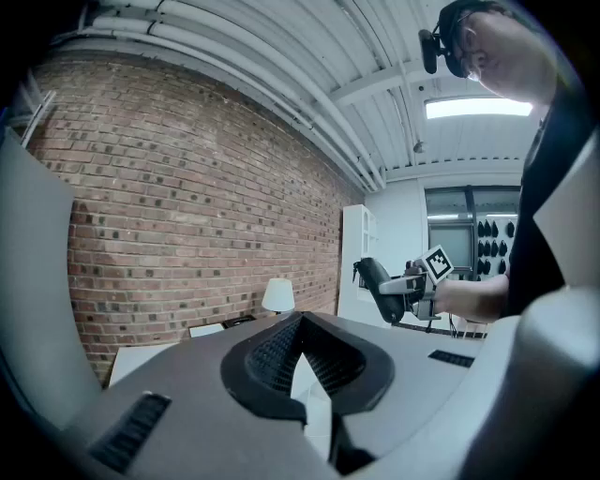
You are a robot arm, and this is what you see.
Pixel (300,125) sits 128.1 centimeters from the camera.
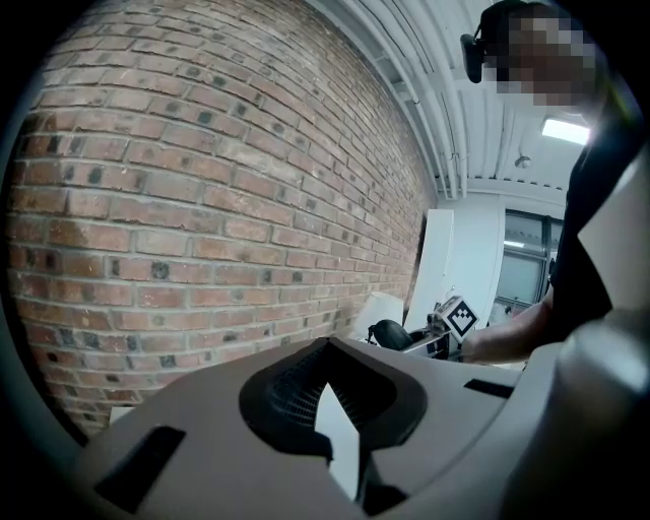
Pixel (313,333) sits 59.7 centimeters from the camera.
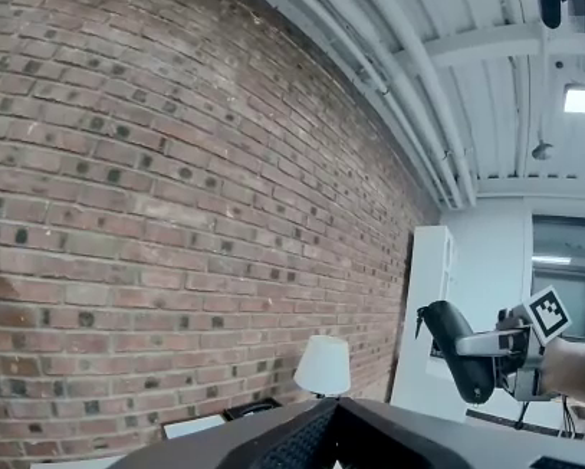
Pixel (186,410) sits 52.2 centimeters from the camera.
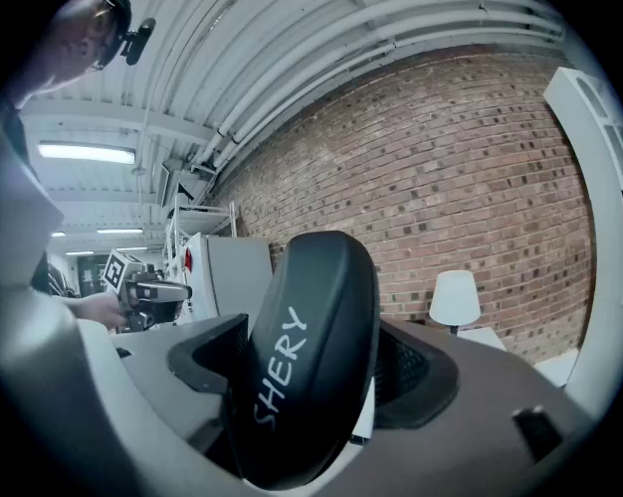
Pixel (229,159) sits 144.8 centimeters from the camera.
